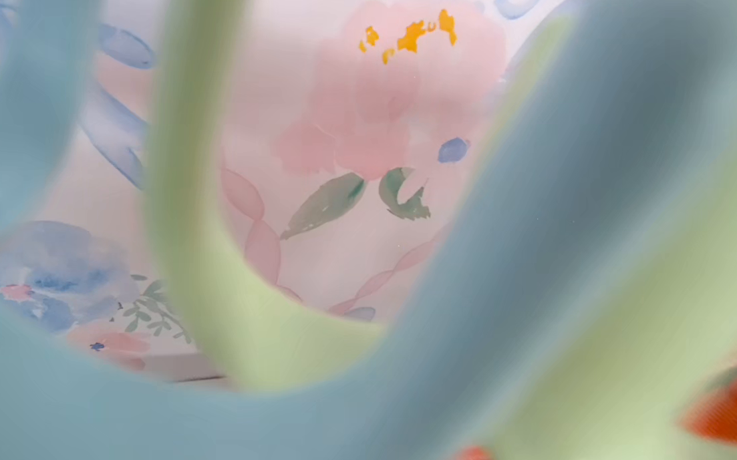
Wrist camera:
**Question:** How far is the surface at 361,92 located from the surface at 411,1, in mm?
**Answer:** approx. 66 mm

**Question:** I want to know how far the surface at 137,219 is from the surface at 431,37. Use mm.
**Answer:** approx. 251 mm

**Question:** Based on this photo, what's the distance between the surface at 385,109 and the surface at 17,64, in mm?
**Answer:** approx. 234 mm

